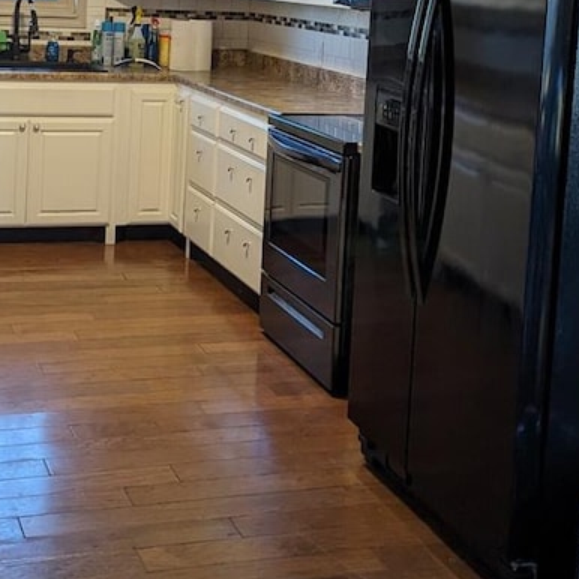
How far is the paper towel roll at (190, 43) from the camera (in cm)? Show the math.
Edges: (190, 18), (190, 75)
Real size ≈ 31.7 cm
Apparent size = 75 − 18 = 57 px
Focal length ≈ 1200 px
Depth = focal length × real size / apparent size = 1200 × 31.7 / 57 = 667.4 cm
